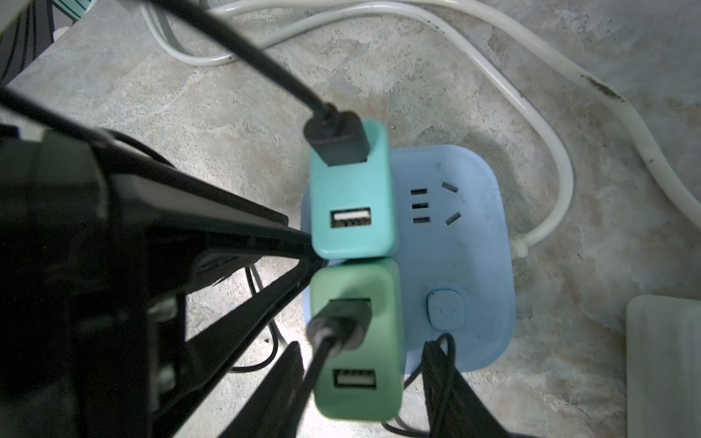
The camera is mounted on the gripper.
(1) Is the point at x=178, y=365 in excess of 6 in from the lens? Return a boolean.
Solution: false
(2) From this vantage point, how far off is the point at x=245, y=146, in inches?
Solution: The point at x=245, y=146 sits about 6.8 in away.
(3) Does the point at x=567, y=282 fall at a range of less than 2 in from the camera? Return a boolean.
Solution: false
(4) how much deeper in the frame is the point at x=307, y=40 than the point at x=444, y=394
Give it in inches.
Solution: 3.6 in behind.
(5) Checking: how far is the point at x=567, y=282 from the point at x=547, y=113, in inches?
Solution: They're about 3.3 in apart.
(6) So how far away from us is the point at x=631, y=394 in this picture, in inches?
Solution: I'd say 4.3 in.
